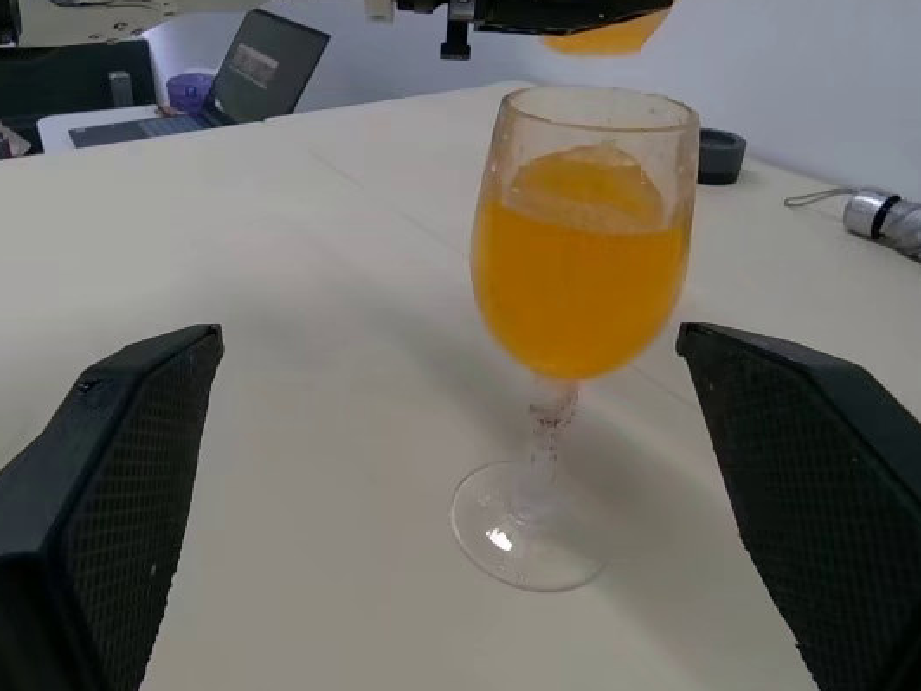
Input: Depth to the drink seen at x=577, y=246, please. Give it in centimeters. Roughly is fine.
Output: 21
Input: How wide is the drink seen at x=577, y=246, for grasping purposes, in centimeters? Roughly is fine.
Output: 7
